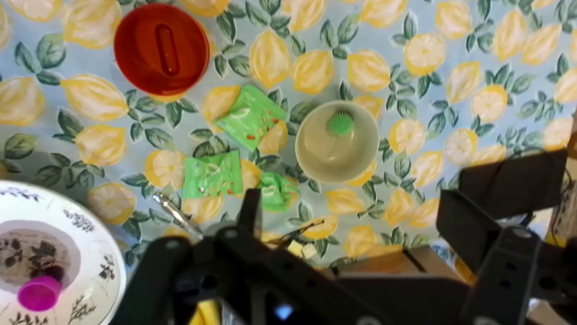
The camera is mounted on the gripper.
How wide is the green spiky ball where the fingers would close on it? Use a full sentence.
The true width of the green spiky ball is 41 millimeters.
closer to camera: the red bowl at column 161, row 42 or the green spiky ball? Use a full sentence.
Between the green spiky ball and the red bowl at column 161, row 42, the nearer to the camera turns out to be the red bowl.
what depth is the beige bowl at column 335, row 157 at
Use a full sentence.
The z-distance from the camera to the beige bowl at column 335, row 157 is 611 millimeters.
